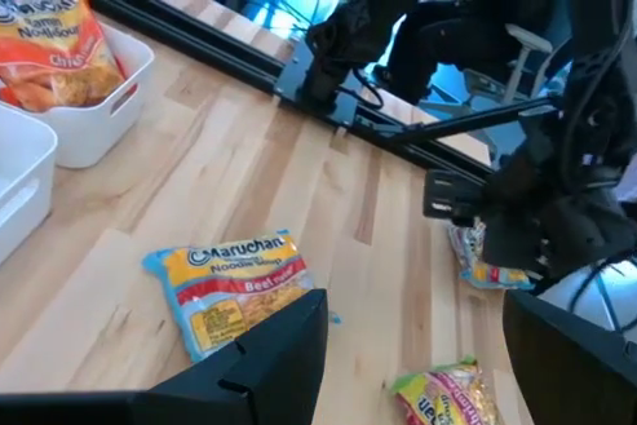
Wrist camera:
Q1. Need the left-right offset of the orange-edged Maruchan noodle packet seen at (x=32, y=39) wrt the fingertips.
A1. 31.1 centimetres left.

Q2. What is the forward (approach-axis) distance from the jaw tips to the orange-edged Maruchan noodle packet seen at (x=32, y=39)?
A2. 29.9 centimetres.

Q3. How much do I need to move up or down, in my own frame, to center the gripper on the orange-edged Maruchan noodle packet seen at (x=32, y=39)?
A3. 9.4 centimetres up.

